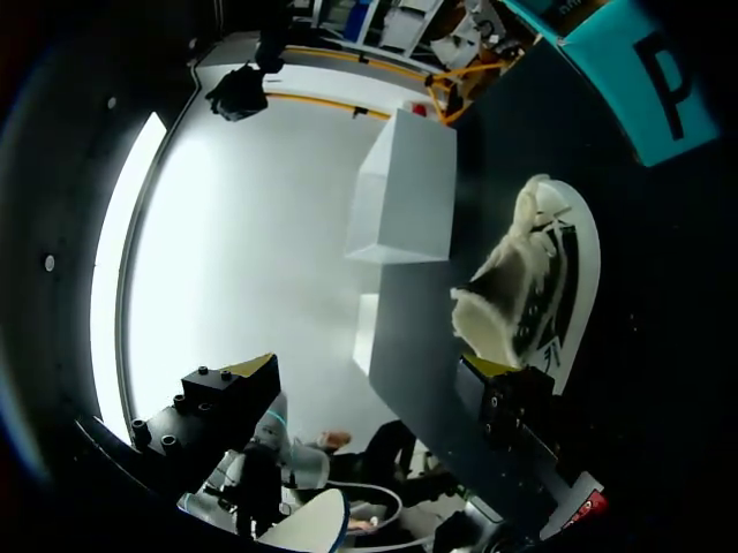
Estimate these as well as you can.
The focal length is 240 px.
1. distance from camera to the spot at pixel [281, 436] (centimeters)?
32.0 cm
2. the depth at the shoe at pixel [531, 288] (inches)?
6.2 in
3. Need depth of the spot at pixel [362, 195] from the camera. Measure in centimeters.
76.9 cm
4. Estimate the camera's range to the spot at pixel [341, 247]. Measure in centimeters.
170.3 cm
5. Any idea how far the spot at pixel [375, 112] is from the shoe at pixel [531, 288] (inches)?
58.0 in
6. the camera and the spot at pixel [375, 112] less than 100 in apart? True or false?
true
